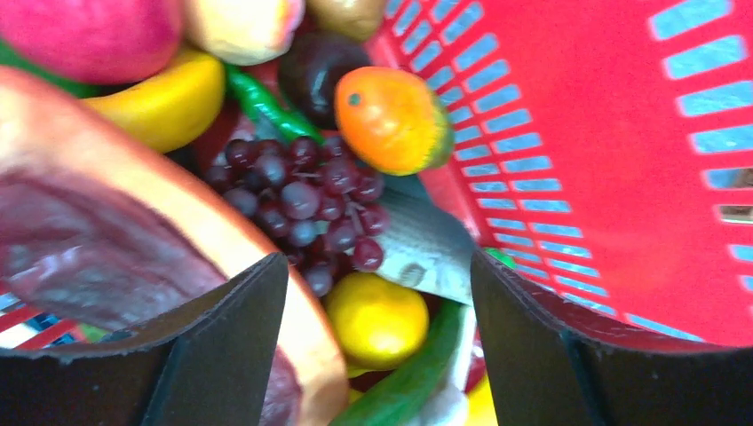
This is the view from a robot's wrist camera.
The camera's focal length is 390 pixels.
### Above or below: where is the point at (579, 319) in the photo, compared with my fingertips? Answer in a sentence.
The point at (579, 319) appears below the fingertips in the photo.

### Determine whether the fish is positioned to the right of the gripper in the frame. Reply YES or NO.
YES.

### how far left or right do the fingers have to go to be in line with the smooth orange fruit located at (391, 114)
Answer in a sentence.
In the left-right direction, the smooth orange fruit located at (391, 114) is displaced from the claw by 0.7 centimetres to the right.

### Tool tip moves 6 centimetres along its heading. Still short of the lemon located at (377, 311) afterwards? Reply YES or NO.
NO.

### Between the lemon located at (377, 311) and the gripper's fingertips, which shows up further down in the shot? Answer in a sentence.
In the shot, the lemon located at (377, 311) appears further down.

